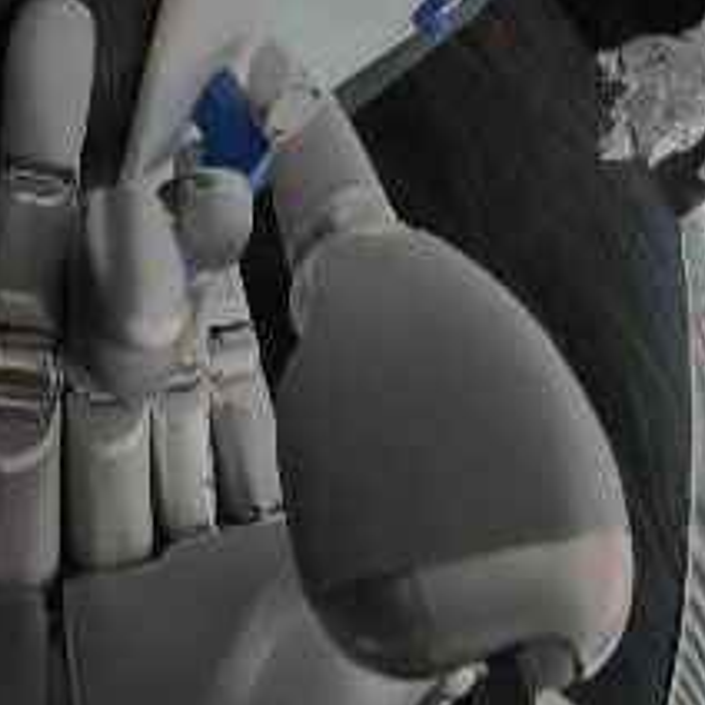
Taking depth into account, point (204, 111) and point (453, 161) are 3.7 feet apart.
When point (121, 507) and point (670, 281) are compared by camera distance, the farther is point (670, 281).
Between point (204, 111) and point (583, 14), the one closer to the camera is point (204, 111).
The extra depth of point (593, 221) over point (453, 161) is 1.5 feet.
